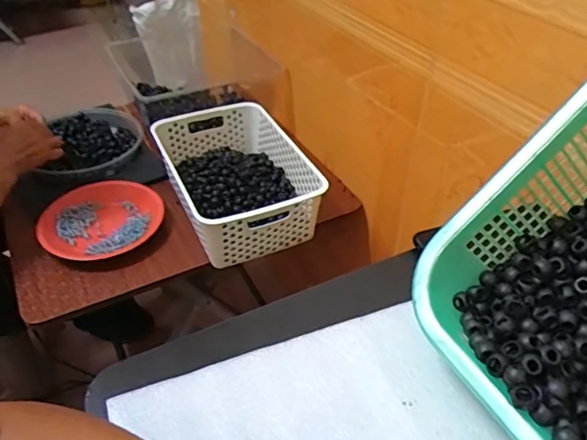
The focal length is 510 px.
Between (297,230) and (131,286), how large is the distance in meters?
0.271

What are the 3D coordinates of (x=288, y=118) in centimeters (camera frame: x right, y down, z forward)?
(-1.2, -23.8, 120.0)

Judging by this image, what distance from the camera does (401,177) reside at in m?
0.840

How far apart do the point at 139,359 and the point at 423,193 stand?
1.829 ft

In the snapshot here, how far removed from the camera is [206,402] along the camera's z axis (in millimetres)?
386

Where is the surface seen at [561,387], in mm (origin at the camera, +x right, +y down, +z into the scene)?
(169, 106, 325)

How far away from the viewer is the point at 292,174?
88.4cm

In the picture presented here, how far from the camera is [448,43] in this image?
0.630m

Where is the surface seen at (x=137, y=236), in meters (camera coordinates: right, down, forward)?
(-0.254, 0.027, 0.838)

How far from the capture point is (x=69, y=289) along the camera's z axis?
2.592 feet

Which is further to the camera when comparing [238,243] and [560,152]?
[238,243]

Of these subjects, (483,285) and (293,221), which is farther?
(293,221)

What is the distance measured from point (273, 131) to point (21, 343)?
63.8 centimetres

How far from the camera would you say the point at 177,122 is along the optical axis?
0.938 metres

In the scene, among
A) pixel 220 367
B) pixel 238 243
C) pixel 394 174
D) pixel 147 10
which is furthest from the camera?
pixel 147 10

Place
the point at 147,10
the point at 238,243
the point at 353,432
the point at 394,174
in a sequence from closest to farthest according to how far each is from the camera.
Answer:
the point at 353,432, the point at 238,243, the point at 394,174, the point at 147,10

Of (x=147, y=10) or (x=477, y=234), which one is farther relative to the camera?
(x=147, y=10)

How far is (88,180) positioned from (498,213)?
771 millimetres

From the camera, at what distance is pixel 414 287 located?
15.59 inches

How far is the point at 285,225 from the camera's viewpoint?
78.5 centimetres

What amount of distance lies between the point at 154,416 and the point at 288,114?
900mm

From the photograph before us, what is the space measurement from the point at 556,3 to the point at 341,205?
0.490 meters

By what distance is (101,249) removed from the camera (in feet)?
2.721
